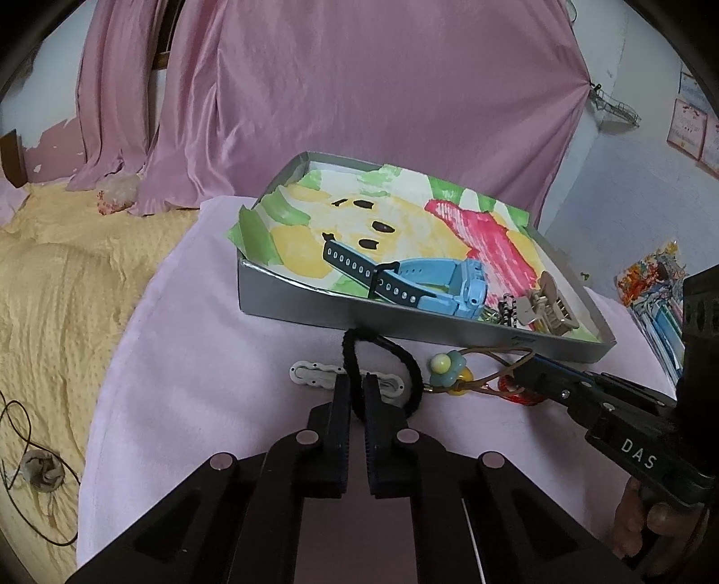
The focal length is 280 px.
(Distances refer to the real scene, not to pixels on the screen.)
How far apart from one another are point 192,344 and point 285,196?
0.536 ft

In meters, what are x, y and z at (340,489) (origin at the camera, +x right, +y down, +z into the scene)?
(-0.004, 0.049, 0.065)

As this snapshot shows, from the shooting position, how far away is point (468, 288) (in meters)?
0.15

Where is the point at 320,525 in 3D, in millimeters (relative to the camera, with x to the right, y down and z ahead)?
(-14, 87, 88)

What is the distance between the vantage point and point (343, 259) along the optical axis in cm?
18.8

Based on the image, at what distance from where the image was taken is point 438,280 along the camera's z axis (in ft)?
0.63

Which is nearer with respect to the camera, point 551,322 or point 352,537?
point 352,537

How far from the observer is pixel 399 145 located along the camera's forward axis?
0.81 metres

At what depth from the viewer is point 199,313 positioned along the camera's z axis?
0.470 ft

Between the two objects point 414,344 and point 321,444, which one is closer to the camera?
point 321,444

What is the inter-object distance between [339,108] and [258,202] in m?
0.77

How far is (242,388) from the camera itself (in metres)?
0.12

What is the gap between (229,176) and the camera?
61.1 centimetres

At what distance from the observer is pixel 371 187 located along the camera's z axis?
0.31 meters

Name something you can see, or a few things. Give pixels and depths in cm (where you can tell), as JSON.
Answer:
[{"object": "grey tray", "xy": [341, 309], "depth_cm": 14.5}, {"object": "white clip", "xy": [310, 373], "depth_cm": 13.8}, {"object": "black hair tie", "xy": [406, 359]}]

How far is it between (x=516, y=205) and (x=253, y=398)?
124.9 centimetres

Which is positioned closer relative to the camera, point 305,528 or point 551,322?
point 305,528

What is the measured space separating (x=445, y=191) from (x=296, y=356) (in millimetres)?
302
